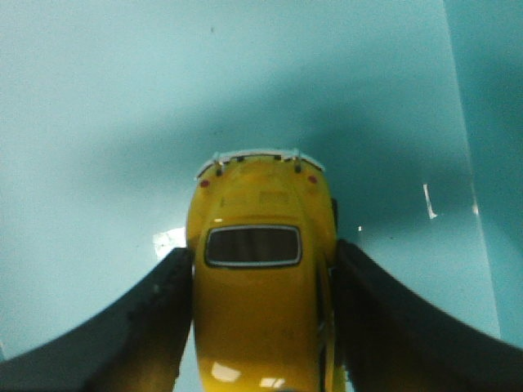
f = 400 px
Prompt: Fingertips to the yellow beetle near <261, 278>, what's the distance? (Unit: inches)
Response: about 0.5in

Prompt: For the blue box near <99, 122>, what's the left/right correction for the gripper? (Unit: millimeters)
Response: left 65mm

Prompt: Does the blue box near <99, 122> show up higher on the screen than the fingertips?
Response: yes

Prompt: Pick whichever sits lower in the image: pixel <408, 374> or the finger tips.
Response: pixel <408, 374>

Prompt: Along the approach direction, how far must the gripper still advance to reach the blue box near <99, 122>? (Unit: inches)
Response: about 2.6in

